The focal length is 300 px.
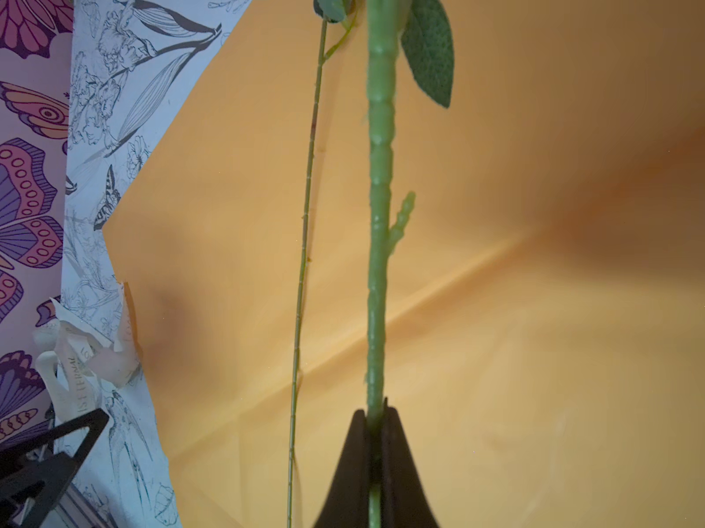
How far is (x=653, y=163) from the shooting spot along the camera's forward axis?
5.15 inches

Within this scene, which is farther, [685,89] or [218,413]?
[218,413]

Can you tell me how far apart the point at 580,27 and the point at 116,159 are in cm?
48.7

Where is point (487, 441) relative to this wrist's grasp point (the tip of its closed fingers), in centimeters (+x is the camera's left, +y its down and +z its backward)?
(-7.5, 5.1, -7.9)

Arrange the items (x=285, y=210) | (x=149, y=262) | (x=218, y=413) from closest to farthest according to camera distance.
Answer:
(x=285, y=210), (x=218, y=413), (x=149, y=262)

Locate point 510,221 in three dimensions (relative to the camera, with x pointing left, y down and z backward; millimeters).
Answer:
(-91, -23, -164)

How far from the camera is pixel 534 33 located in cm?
15.4

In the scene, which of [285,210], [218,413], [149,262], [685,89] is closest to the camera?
[685,89]

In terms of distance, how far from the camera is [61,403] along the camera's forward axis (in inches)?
17.45

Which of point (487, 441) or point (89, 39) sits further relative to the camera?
point (89, 39)

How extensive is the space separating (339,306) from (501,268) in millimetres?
116

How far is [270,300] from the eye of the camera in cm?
26.3

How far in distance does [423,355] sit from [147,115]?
0.39 metres

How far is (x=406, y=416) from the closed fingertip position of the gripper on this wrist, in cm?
12.0

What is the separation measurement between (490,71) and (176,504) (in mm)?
477

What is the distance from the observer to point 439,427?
18.9 centimetres

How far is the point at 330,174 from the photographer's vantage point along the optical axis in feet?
0.74

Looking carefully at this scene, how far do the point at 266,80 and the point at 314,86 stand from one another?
0.178ft

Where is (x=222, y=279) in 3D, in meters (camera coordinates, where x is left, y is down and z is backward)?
(0.123, 0.013, -0.295)

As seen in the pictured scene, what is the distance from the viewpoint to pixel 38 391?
0.55 meters

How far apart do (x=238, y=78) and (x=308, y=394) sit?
10.61 inches

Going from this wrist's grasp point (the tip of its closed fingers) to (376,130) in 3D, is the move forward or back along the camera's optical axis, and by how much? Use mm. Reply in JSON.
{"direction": "back", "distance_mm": 32}

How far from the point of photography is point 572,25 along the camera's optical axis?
0.14 m

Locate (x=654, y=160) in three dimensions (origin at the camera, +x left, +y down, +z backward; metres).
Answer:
(-0.144, -0.046, -0.130)

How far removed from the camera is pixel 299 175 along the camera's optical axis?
9.58 inches

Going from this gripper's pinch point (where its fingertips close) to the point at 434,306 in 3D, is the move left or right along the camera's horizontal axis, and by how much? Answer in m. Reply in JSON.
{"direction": "right", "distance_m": 0.047}

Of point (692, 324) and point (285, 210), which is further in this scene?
point (285, 210)
